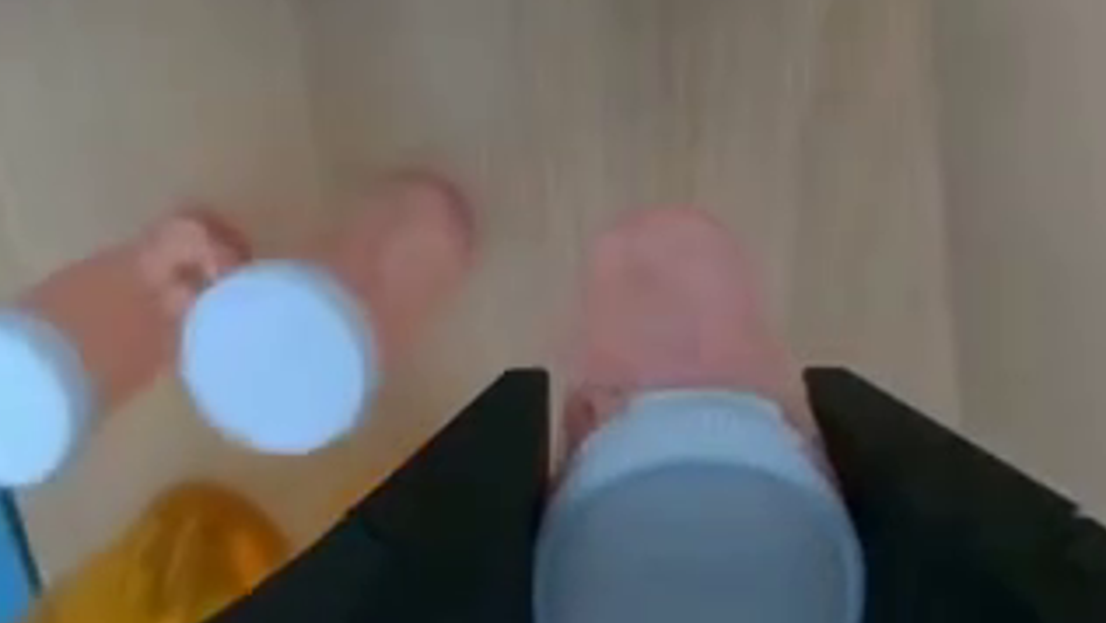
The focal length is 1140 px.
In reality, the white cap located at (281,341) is 28 millimeters wide.
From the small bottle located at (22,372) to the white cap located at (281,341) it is 42 millimeters.
